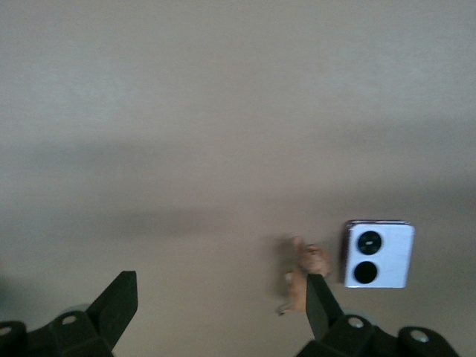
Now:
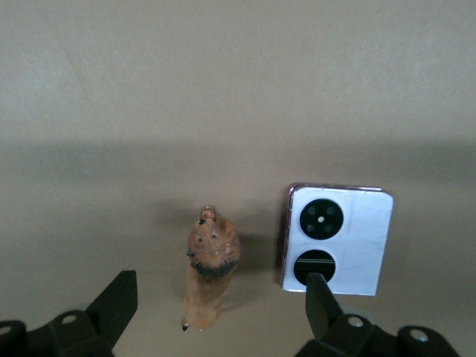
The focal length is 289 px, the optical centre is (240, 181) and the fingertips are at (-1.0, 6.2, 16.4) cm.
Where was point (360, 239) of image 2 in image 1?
[393, 253]
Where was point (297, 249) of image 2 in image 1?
[354, 261]
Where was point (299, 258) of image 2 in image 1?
[356, 266]
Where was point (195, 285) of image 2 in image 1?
[301, 287]
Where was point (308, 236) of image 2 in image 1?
[361, 253]
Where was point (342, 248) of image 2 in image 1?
[382, 260]
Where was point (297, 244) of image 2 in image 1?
[354, 258]
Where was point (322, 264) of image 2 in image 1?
[370, 269]
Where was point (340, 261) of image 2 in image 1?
[381, 267]
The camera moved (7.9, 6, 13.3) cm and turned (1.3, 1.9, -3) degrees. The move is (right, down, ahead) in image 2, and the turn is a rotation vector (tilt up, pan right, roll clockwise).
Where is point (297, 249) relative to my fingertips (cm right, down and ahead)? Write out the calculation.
Same point in image 1: (354, 261)
Lens distortion: too large to triangulate
Depth: about 21.2 cm
Right of the camera = (x - centre x) * depth / focal length = (297 - 240) * 21.2 / 289 = 4.2 cm
Down from the camera = (y - centre y) * depth / focal length = (249 - 181) * 21.2 / 289 = 5.0 cm
From the fingertips = (right, down, depth) - fingertips = (4.2, 5.0, 21.2) - (-1.0, 6.2, 16.4) = (5.2, -1.2, 4.8) cm
Would closing now pinch that exact spot? no
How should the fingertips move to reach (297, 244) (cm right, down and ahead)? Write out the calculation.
Same point in image 1: (354, 258)
Lens distortion: too large to triangulate
Depth: about 21.1 cm
Right of the camera = (x - centre x) * depth / focal length = (297 - 240) * 21.1 / 289 = 4.2 cm
Down from the camera = (y - centre y) * depth / focal length = (244 - 181) * 21.1 / 289 = 4.6 cm
From the fingertips = (right, down, depth) - fingertips = (4.2, 4.6, 21.1) - (-1.0, 6.2, 16.4) = (5.2, -1.6, 4.7) cm
Would closing now pinch that exact spot? no
